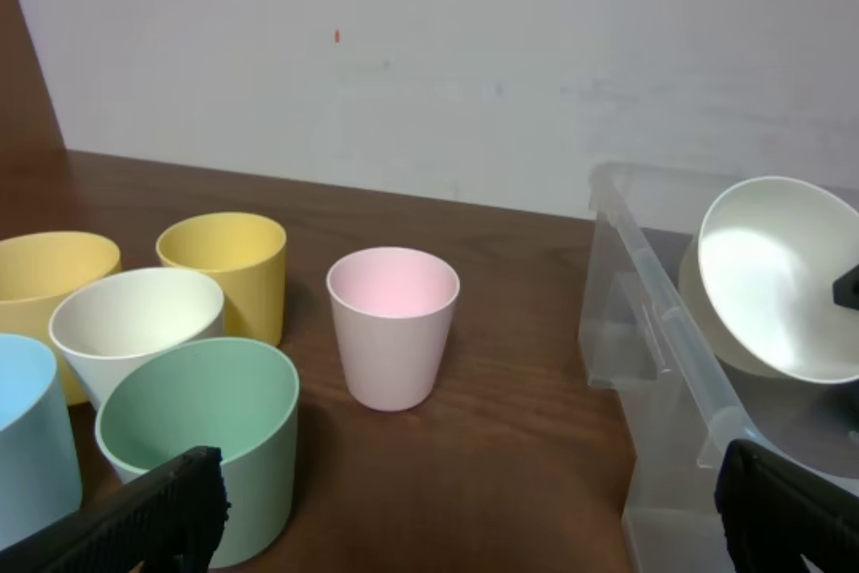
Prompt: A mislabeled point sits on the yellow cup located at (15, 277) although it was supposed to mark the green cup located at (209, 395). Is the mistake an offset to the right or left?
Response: Left.

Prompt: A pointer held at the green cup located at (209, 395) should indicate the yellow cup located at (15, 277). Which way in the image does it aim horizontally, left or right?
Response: Left.

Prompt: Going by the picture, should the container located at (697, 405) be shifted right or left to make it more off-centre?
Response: Right.

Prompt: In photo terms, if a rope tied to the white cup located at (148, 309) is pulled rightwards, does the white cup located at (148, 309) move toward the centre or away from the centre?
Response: Toward the centre.

